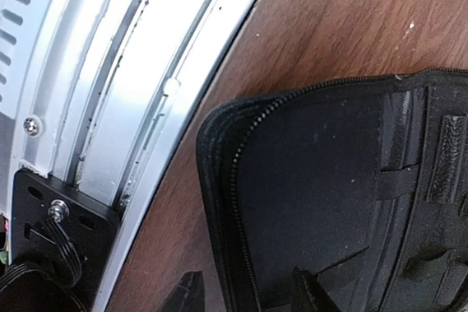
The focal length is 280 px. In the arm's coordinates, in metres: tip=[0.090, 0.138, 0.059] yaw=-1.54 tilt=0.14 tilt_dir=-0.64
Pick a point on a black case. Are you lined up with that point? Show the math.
Black case: pixel (363, 182)
Spot straight below the gripper: (238, 207)
Gap right in the picture: about 0.063 m
Gap up in the picture: about 0.016 m
Picture right, in the arm's axes = (cos(yaw), sin(yaw)) = (cos(-1.54), sin(-1.54)) = (0.031, -1.000)
Picture up, in the arm's axes = (-sin(yaw), cos(yaw)) = (1.000, 0.031)
Move = gap right * picture right + gap up * picture up = 0.063 * (0.031, -1.000) + 0.016 * (1.000, 0.031) = (0.018, -0.063) m
New position = tip + move = (0.090, 0.138) + (0.018, -0.063) = (0.108, 0.075) m
Length of the move = sqrt(0.018^2 + (-0.063)^2) = 0.066 m
Lined up (within 0.02 m)? 0.066 >= 0.02, so no
